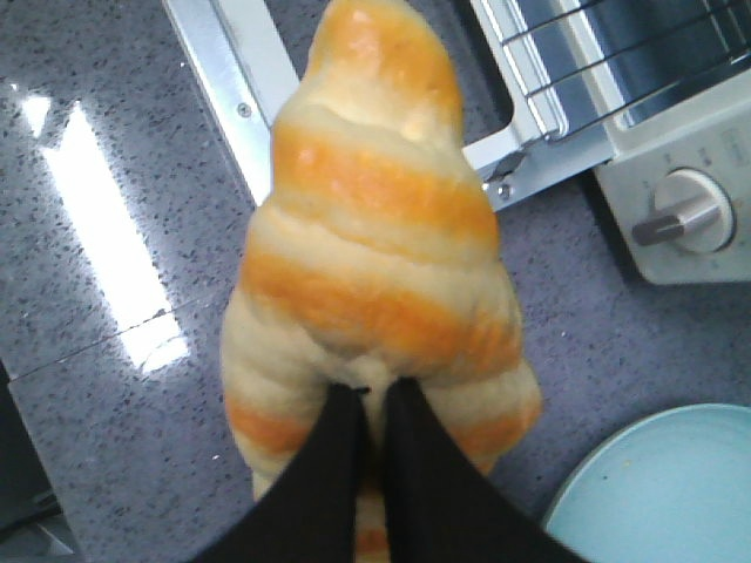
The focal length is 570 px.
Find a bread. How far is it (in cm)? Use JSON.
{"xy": [373, 282], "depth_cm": 10.8}
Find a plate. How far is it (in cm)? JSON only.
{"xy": [661, 495], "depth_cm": 31.4}
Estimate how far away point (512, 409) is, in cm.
12.7
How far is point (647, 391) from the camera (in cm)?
32.0
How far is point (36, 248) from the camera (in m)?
0.259
